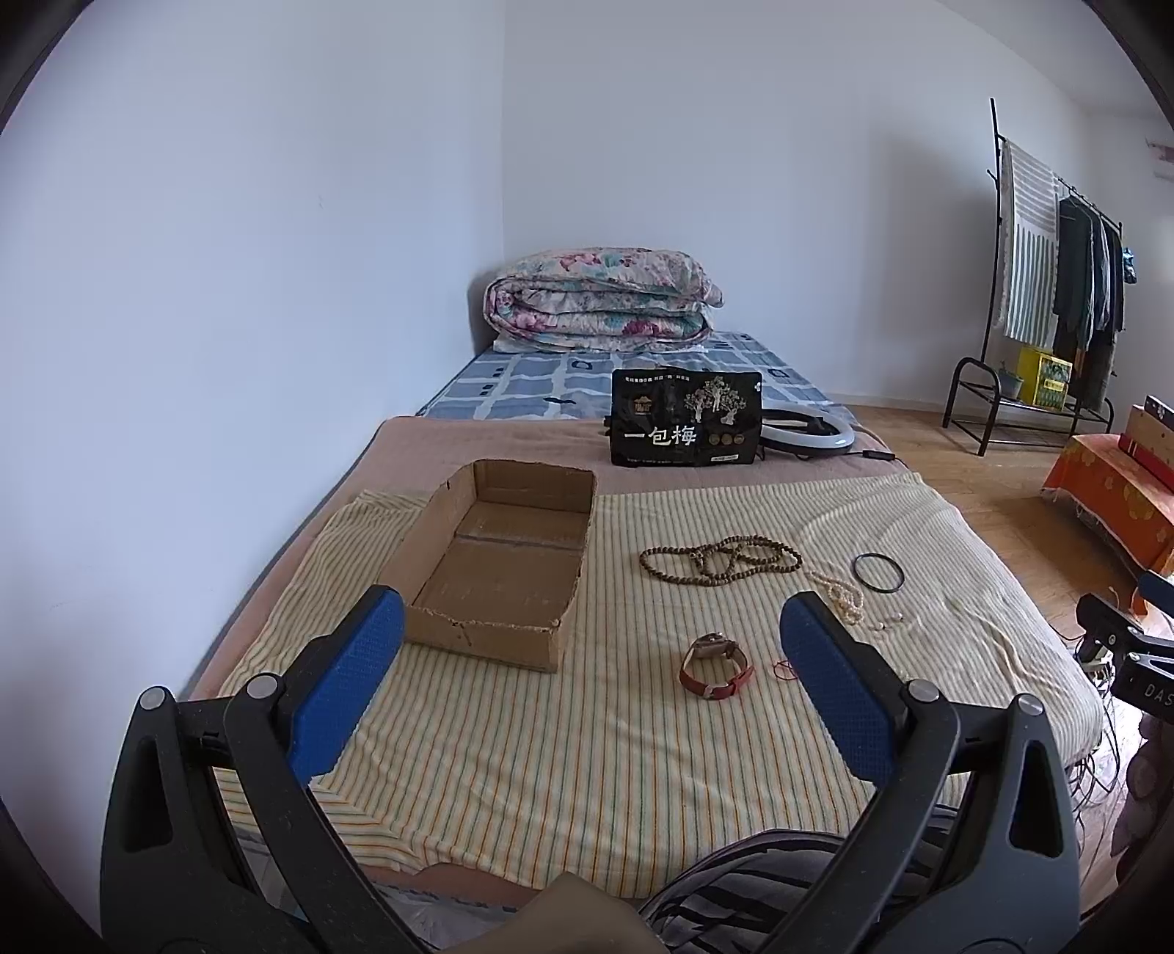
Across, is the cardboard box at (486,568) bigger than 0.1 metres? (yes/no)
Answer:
yes
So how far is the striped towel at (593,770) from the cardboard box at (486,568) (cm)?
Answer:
25.0 centimetres or so.
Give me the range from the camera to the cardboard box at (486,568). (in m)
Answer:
0.469 metres or so.
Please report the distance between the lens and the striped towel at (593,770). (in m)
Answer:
0.276 metres.
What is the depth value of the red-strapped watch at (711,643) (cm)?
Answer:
36.0 centimetres.
